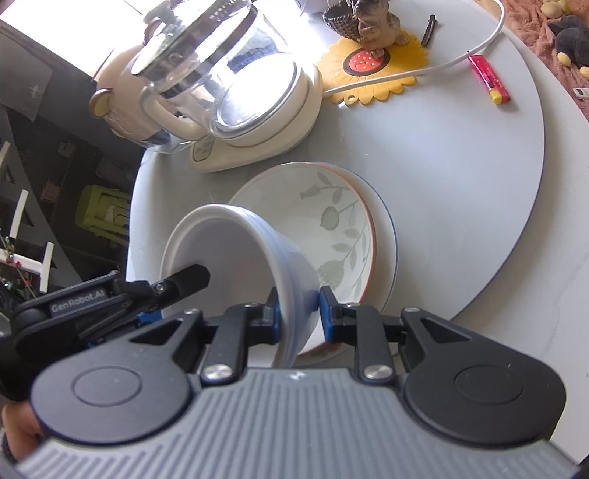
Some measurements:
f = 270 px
> Please determine whether the surface at (452,252) is closer to the camera than the surface at (387,70).
A) No
B) Yes
B
> Camera-to-surface at (483,105) range?
A) 26.2 inches
B) 9.0 inches
C) 18.4 inches
D) 12.9 inches
B
> Using depth, how far is the surface at (452,252) from the surface at (483,105)?
A) 3.6 inches
B) 6.8 inches
B
> Which of the surface at (150,243) and the surface at (221,149) is the camera farther from?
A) the surface at (221,149)
B) the surface at (150,243)
B
> What's the range from the camera to the surface at (301,429)?
A) 1.6 inches
B) 3.2 inches
A
> From where this photo was taken, how far away is the surface at (515,164)?
A) 3.8 inches
B) 7.9 inches
B
> Length of the straight line joining the surface at (301,429) and the surface at (515,164)?
A) 1.3 inches
B) 5.5 inches
C) 2.7 inches
D) 11.1 inches
D
